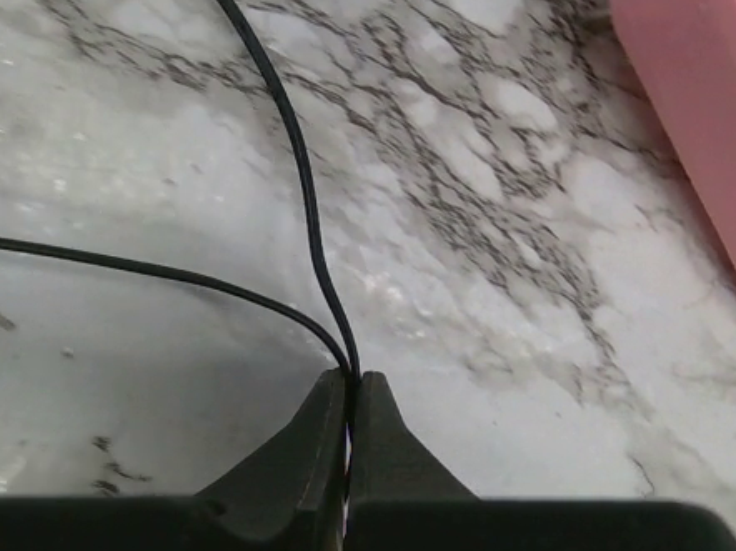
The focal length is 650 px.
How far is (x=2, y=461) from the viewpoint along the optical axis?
0.449 feet

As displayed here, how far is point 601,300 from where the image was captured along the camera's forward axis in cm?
18.7

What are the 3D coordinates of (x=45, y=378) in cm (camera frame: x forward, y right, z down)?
(13.9, -6.9, 2.2)

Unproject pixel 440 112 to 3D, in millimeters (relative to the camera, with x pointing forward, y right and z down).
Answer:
(168, 19, -42)

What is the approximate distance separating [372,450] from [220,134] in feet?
0.28

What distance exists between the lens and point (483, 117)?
0.565 feet

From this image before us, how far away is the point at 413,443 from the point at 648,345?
0.12 m

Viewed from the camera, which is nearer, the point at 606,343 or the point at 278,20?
the point at 278,20

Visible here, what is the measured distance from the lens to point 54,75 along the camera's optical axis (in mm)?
139

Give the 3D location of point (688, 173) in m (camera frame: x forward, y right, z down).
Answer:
(0.177, 0.088, -0.028)

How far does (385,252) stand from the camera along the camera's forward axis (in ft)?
0.54

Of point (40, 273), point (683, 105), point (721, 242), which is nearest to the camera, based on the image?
point (40, 273)

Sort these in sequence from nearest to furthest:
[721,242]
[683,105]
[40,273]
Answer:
[40,273], [683,105], [721,242]

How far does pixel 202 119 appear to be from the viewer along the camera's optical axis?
149 millimetres

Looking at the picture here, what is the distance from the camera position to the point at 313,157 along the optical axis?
0.517ft

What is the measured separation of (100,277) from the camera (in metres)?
0.14

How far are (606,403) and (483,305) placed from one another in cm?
5.2

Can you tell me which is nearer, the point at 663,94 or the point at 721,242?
the point at 663,94

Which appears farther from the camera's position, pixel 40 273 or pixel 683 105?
pixel 683 105

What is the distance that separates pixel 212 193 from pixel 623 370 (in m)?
0.13

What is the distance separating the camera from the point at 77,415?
14.1 centimetres

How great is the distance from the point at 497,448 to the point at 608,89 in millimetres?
106
